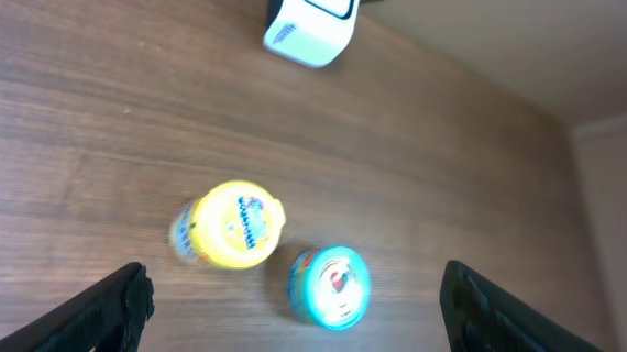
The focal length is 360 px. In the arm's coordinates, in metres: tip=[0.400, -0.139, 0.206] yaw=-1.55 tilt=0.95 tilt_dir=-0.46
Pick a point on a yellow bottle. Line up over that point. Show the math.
Yellow bottle: pixel (228, 226)
Where the gripper would land: (137, 282)
Error right in the picture ≈ 0.032 m
Error up in the picture ≈ 0.034 m
Picture right, in the arm's axes = (cos(yaw), sin(yaw)) = (cos(-1.55), sin(-1.55)) = (0.021, -1.000)
Picture up, in the arm's axes = (-sin(yaw), cos(yaw)) = (1.000, 0.021)
Move = error right × picture right + error up × picture up = 0.032 × (0.021, -1.000) + 0.034 × (1.000, 0.021) = (0.035, -0.031) m
Target = tip + move = (0.400, -0.139) + (0.035, -0.031) = (0.435, -0.170) m
Length of the move = √(0.035² + (-0.031)²) = 0.047 m
Already lined up (within 0.02 m)? 0.047 ≥ 0.02, so no
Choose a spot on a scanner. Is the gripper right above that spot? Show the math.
Scanner: pixel (315, 6)
Where the gripper would land: (137, 282)
Error right in the picture ≈ 0.117 m
Error up in the picture ≈ 0.267 m
Picture right, in the arm's axes = (cos(yaw), sin(yaw)) = (cos(-1.55), sin(-1.55)) = (0.021, -1.000)
Picture up, in the arm's axes = (-sin(yaw), cos(yaw)) = (1.000, 0.021)
Move = error right × picture right + error up × picture up = 0.117 × (0.021, -1.000) + 0.267 × (1.000, 0.021) = (0.269, -0.111) m
Target = tip + move = (0.400, -0.139) + (0.269, -0.111) = (0.669, -0.250) m
Length of the move = √(0.269² + (-0.111)²) = 0.291 m
Lined up (within 0.02 m)? 0.291 ≥ 0.02, so no
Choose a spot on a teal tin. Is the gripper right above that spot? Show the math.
Teal tin: pixel (330, 285)
Where the gripper would land: (137, 282)
Error right in the picture ≈ 0.155 m
Error up in the picture ≈ 0.000 m
Picture right, in the arm's axes = (cos(yaw), sin(yaw)) = (cos(-1.55), sin(-1.55)) = (0.021, -1.000)
Picture up, in the arm's axes = (-sin(yaw), cos(yaw)) = (1.000, 0.021)
Move = error right × picture right + error up × picture up = 0.155 × (0.021, -1.000) + 0.000 × (1.000, 0.021) = (0.003, -0.155) m
Target = tip + move = (0.400, -0.139) + (0.003, -0.155) = (0.403, -0.294) m
Length of the move = √(0.003² + (-0.155)²) = 0.155 m
Lined up (within 0.02 m)? 0.155 ≥ 0.02, so no
